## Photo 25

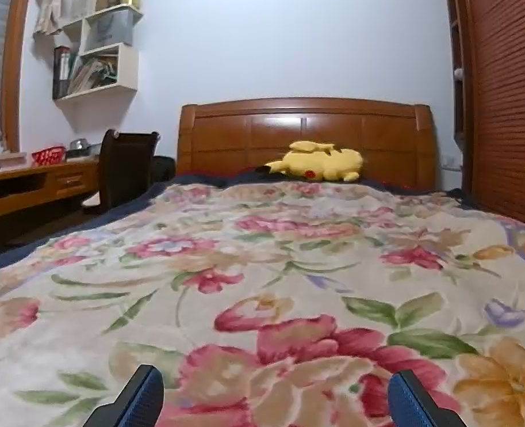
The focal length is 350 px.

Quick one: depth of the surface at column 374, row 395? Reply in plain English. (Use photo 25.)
It's roughly 26.0 cm from the lens.
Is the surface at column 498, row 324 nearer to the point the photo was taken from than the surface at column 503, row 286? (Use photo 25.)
Yes.
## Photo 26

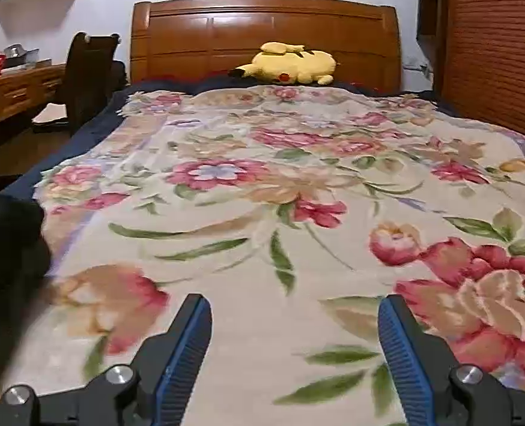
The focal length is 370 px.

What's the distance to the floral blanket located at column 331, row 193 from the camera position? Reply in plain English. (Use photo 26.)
Somewhere near 65.0 cm.
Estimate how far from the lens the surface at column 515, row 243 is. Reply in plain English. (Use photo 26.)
Estimated at 46.9 cm.
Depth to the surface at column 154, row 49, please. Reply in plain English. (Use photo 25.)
It's roughly 209.8 cm from the lens.
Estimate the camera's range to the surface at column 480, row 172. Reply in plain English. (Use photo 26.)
The surface at column 480, row 172 sits about 73.3 cm away.
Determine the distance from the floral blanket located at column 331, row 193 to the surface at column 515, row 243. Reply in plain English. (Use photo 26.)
They're about 33.0 cm apart.
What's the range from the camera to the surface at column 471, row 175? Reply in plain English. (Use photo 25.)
I'd estimate 149.1 cm.
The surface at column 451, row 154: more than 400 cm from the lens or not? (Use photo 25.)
No.
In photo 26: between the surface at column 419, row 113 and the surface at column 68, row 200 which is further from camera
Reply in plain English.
The surface at column 419, row 113 is further away.
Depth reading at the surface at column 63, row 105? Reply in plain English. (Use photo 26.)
The depth is 150.0 cm.
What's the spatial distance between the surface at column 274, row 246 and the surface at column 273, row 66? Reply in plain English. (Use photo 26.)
It comes to 135.1 cm.
